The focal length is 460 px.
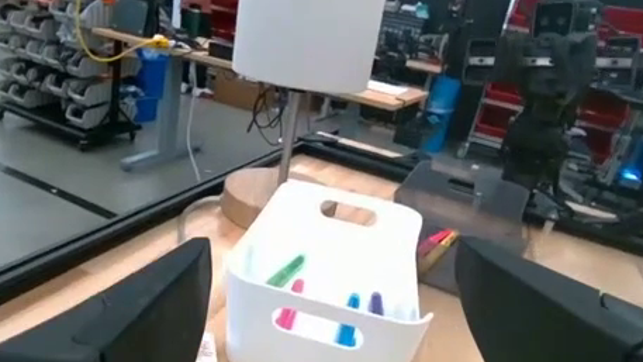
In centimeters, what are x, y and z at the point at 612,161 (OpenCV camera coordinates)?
(254.9, -17.3, 411.2)

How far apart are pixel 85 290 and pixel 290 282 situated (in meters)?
0.178

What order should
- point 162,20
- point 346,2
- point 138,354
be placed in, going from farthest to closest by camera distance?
point 162,20 > point 346,2 > point 138,354

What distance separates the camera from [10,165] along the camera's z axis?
8.329 feet

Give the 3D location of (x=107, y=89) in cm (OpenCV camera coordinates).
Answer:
(-145.5, -62.2, 301.0)

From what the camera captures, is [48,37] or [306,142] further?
[48,37]

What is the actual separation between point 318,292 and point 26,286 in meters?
0.244

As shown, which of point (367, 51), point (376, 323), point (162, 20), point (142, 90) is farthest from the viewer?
point (142, 90)

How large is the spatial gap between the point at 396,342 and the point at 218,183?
1.214 ft

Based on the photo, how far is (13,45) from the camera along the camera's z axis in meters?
2.946

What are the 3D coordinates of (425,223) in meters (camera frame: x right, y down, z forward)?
(0.143, 0.058, 0.638)

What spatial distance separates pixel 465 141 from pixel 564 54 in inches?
151.19

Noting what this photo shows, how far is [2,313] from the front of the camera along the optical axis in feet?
1.053

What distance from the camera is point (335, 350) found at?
28.8 cm

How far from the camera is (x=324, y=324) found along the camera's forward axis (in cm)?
31.8

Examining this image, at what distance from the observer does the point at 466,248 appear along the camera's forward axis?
10.5 cm

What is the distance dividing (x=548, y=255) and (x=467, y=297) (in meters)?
0.578

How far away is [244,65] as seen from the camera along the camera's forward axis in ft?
1.552

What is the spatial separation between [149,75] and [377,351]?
3410 millimetres

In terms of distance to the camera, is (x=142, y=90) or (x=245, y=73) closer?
(x=245, y=73)

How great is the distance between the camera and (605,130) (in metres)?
4.143

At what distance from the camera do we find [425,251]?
47.2 cm

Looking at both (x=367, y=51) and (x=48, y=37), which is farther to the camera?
(x=48, y=37)
